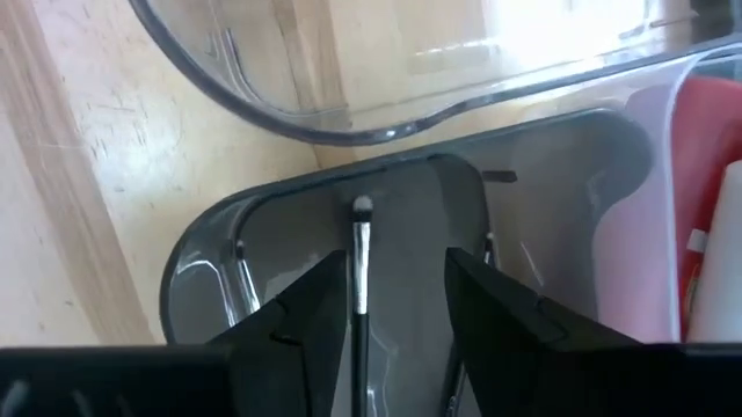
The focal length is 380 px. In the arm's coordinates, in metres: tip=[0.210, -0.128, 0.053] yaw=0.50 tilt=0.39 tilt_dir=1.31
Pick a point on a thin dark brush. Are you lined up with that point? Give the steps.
Thin dark brush: at (361, 249)
Where the gripper would land: (353, 235)
Gap right in the image ≈ 0.004 m
Gap up in the image ≈ -0.007 m
Image right, in the arm's axes = (cos(yaw), sin(yaw)) = (cos(0.50), sin(0.50)) = (0.878, 0.479)
Image up, in the arm's axes = (-sin(yaw), cos(yaw)) = (-0.479, 0.878)
Move = gap right × image right + gap up × image up = 0.004 × (0.878, 0.479) + (-0.007) × (-0.479, 0.878) = (0.007, -0.004) m
New position = tip + move = (0.210, -0.128) + (0.007, -0.004) = (0.217, -0.132) m
Length of the move = √(0.007² + (-0.004)²) = 0.008 m
Lined up (within 0.02 m)? 0.008 < 0.02, so yes
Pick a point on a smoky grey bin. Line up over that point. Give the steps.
Smoky grey bin: at (206, 270)
Where the gripper would land: (353, 235)
Gap right in the image ≈ -0.063 m
Gap up in the image ≈ -0.012 m
Image right, in the arm's axes = (cos(yaw), sin(yaw)) = (cos(0.50), sin(0.50)) = (0.878, 0.479)
Image up, in the arm's axes = (-sin(yaw), cos(yaw)) = (-0.479, 0.878)
Move = gap right × image right + gap up × image up = -0.063 × (0.878, 0.479) + (-0.012) × (-0.479, 0.878) = (-0.050, -0.041) m
New position = tip + move = (0.210, -0.128) + (-0.050, -0.041) = (0.160, -0.169) m
Length of the move = √((-0.050)² + (-0.041)²) = 0.065 m
Lined up before the move (within 0.02 m)? 0.065 ≥ 0.02, so no
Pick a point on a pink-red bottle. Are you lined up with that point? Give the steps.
Pink-red bottle: at (705, 151)
Where the gripper would land: (353, 235)
Gap right in the image ≈ 0.141 m
Gap up in the image ≈ 0.038 m
Image right, in the arm's axes = (cos(yaw), sin(yaw)) = (cos(0.50), sin(0.50)) = (0.878, 0.479)
Image up, in the arm's axes = (-sin(yaw), cos(yaw)) = (-0.479, 0.878)
Move = gap right × image right + gap up × image up = 0.141 × (0.878, 0.479) + 0.038 × (-0.479, 0.878) = (0.106, 0.101) m
New position = tip + move = (0.210, -0.128) + (0.106, 0.101) = (0.316, -0.027) m
Length of the move = √(0.106² + 0.101²) = 0.146 m
Lined up (within 0.02 m)? 0.146 ≥ 0.02, so no
